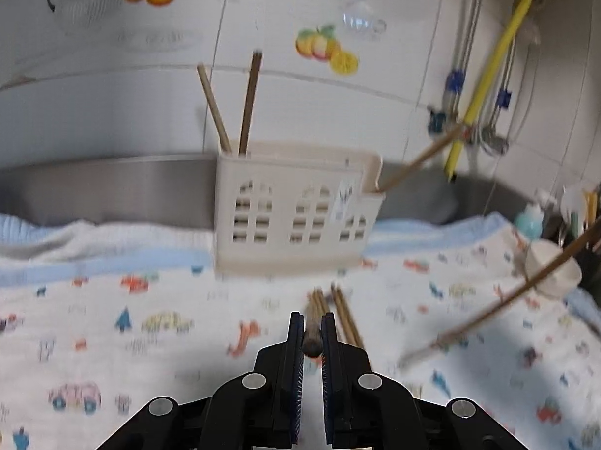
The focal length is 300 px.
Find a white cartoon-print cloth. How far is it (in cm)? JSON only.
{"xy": [148, 321], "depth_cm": 24.9}
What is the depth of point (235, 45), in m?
0.29
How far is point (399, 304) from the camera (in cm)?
34.8
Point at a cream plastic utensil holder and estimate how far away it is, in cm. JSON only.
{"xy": [293, 208], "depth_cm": 30.5}
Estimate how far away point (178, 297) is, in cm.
28.6
